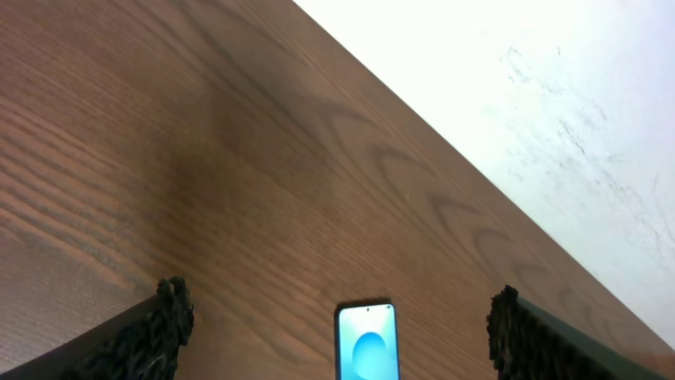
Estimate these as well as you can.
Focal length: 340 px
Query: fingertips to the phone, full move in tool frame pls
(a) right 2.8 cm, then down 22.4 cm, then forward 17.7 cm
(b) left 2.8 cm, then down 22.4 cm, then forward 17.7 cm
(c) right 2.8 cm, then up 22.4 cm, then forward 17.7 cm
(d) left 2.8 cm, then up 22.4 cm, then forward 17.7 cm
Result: a
